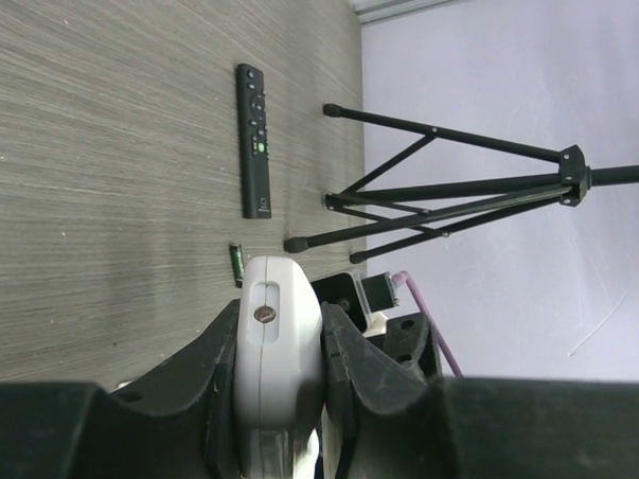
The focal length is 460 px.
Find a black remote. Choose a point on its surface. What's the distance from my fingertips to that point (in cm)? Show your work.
Where the fingertips would meet: pixel (279, 311), depth ≈ 14.9 cm
Black remote: pixel (250, 78), depth ≈ 45.2 cm
Forward = object depth - fingertip depth = 45.2 - 14.9 = 30.3 cm
Right of the fingertips ≈ -3.5 cm
Down from the fingertips ≈ -19.3 cm
Total distance = √(forward² + right² + down²) = √(30.3² + (-3.5)² + (-19.3)²) = 36.1 cm
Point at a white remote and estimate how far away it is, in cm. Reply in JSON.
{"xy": [278, 368], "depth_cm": 9.9}
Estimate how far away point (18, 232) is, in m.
0.26
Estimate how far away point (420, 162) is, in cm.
77.7
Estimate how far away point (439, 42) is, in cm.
76.2
